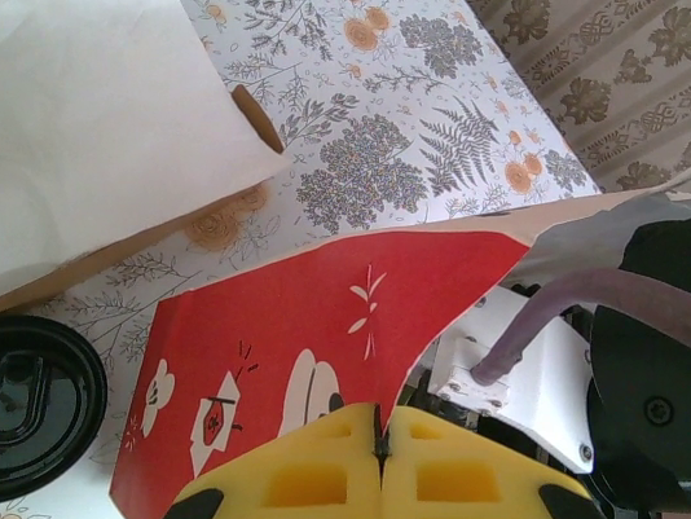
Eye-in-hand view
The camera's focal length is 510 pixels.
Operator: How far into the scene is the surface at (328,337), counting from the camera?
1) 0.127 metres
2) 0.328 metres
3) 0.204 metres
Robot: 1
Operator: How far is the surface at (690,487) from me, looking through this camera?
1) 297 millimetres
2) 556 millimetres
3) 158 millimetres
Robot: 3
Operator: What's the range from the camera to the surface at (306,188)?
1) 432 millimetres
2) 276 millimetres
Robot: 1
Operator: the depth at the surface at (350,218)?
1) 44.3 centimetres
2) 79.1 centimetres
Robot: 1
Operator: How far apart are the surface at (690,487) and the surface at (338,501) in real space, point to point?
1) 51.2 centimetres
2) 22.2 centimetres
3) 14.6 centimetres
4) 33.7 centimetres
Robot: 3
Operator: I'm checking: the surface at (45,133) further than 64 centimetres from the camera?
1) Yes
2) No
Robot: 2
